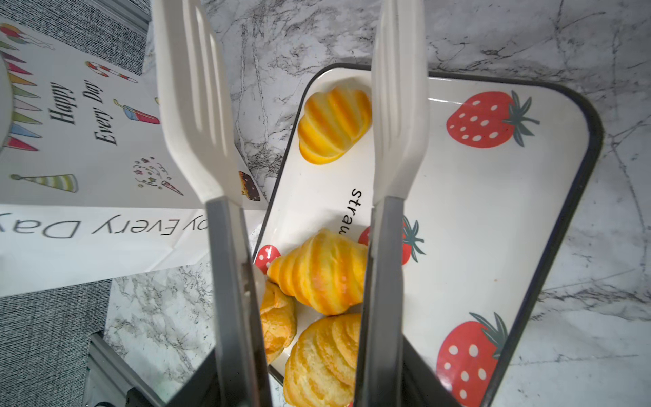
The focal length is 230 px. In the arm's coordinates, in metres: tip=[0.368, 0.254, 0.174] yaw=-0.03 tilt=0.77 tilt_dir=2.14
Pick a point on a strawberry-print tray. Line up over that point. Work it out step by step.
Strawberry-print tray: at (516, 134)
Spot straight below the gripper: (397, 273)
Error right in the picture ≈ 0.104 m
Error up in the picture ≈ 0.115 m
Picture right, in the arm's axes = (cos(yaw), sin(yaw)) = (cos(-0.03), sin(-0.03)) = (1.000, -0.030)
Picture up, in the arm's axes = (-sin(yaw), cos(yaw)) = (0.030, 1.000)
Move = error right × picture right + error up × picture up = 0.104 × (1.000, -0.030) + 0.115 × (0.030, 1.000) = (0.107, 0.112) m
Target = tip + move = (0.368, 0.254) + (0.107, 0.112) = (0.475, 0.366) m
Length of the move = √(0.107² + 0.112²) = 0.155 m
Lined up before moving (within 0.02 m)? 0.155 ≥ 0.02, so no
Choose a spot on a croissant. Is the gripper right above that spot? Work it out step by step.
Croissant: at (317, 274)
Spot straight below the gripper: (397, 273)
Error right in the picture ≈ -0.065 m
Error up in the picture ≈ 0.000 m
Picture right, in the arm's axes = (cos(yaw), sin(yaw)) = (cos(-0.03), sin(-0.03)) = (1.000, -0.030)
Picture up, in the arm's axes = (-sin(yaw), cos(yaw)) = (0.030, 1.000)
Move = error right × picture right + error up × picture up = -0.065 × (1.000, -0.030) + 0.000 × (0.030, 1.000) = (-0.065, 0.002) m
Target = tip + move = (0.368, 0.254) + (-0.065, 0.002) = (0.303, 0.256) m
Length of the move = √((-0.065)² + 0.002²) = 0.065 m
Lined up (within 0.02 m)? 0.065 ≥ 0.02, so no
